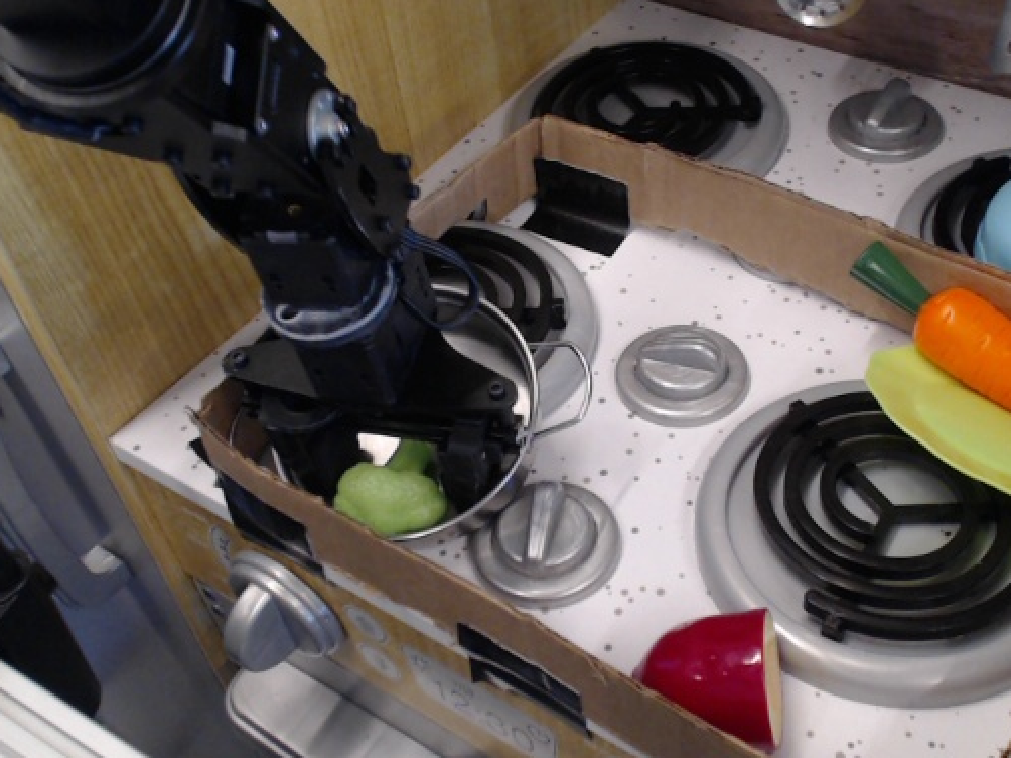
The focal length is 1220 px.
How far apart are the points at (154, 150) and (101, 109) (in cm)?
4.8
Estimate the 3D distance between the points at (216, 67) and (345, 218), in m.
0.076
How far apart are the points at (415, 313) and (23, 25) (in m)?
0.185
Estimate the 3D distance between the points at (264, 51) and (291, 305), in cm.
9.5
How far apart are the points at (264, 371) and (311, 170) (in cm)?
11.8
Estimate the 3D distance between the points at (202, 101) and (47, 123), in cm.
3.7
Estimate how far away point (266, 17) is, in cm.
28.6
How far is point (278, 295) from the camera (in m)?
0.357
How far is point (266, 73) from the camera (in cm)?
28.4
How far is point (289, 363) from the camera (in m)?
0.410
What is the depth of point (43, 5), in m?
0.216
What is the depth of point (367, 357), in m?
0.374
